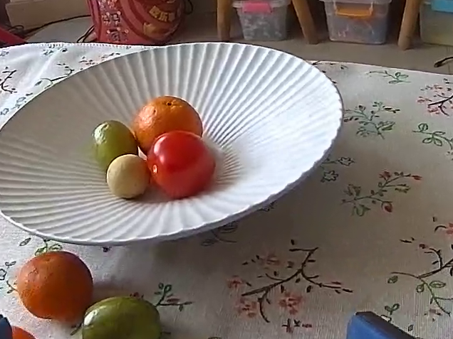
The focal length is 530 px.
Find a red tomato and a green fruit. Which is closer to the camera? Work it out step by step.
Red tomato: at (181, 163), depth ≈ 28.5 cm
Green fruit: at (121, 326), depth ≈ 21.6 cm
Comparison: 21.6 < 28.5
Answer: green fruit
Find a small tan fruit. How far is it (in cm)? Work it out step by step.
Position in the image: (129, 175)
Edges: (127, 154), (127, 198)
Apparent size = 198 − 154 = 44 px
True size ≈ 2.5 cm
Depth = focal length × true size ÷ apparent size = 530 × 2.5 ÷ 44 = 30.1 cm
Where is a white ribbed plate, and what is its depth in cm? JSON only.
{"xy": [268, 108], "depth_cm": 32.9}
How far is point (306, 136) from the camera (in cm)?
28.2
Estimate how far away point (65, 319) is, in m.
0.251
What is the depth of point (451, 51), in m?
1.088
